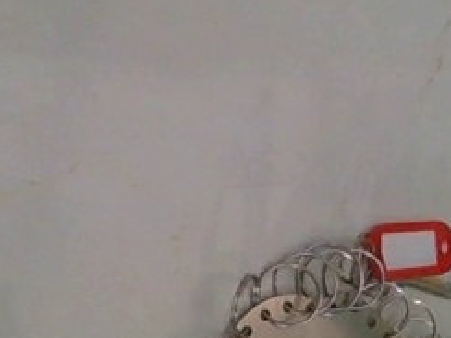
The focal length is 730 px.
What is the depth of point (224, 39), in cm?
26.1
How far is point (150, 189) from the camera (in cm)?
24.4
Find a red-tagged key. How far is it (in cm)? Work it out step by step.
Location: (418, 248)
Edge pixels: (408, 221), (414, 278)
Span in the image = √((414 - 408)² + (278 - 221)²) = 57 px
True span ≈ 2.3 cm
Distance from the camera = focal length × true span / span in the image = 730 × 2.3 / 57 = 29.5 cm
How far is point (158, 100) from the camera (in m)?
0.25
